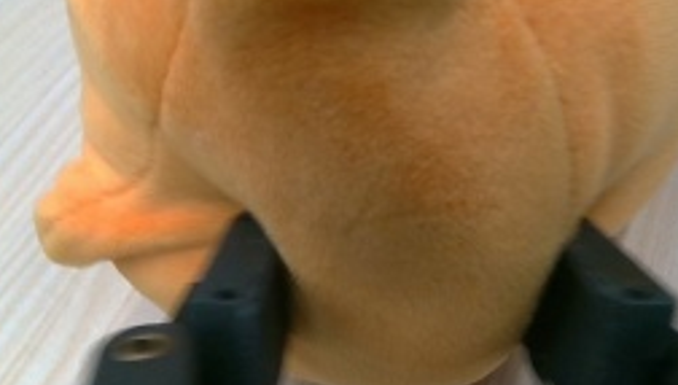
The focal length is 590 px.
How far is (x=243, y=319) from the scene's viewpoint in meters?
0.069

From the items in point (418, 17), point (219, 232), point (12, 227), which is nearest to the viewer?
point (418, 17)

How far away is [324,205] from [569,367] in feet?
0.131

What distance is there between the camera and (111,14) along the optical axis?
8.2cm

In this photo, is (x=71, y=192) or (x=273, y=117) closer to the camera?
(x=273, y=117)

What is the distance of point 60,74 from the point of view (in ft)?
0.891

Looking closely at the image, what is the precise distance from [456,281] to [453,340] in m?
0.011

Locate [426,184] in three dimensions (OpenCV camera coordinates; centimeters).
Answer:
(1.1, -0.1, 7.1)

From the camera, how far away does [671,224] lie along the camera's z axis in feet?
0.447

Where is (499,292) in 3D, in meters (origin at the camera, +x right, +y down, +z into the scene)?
(0.022, 0.014, 0.080)

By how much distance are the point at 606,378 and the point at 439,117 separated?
0.126ft

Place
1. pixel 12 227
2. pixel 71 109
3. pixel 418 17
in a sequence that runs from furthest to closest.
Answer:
pixel 71 109 > pixel 12 227 > pixel 418 17

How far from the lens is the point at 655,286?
0.071 m

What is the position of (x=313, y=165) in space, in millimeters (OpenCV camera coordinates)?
(-3, -3, 73)

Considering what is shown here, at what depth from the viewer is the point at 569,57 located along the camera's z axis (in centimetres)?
7.0

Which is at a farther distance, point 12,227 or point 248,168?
point 12,227

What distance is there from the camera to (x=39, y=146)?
0.783ft

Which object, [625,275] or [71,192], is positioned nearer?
[625,275]

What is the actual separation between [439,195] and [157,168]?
0.046 meters

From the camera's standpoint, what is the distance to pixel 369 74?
0.225 feet

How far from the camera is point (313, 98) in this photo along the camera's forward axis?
70mm
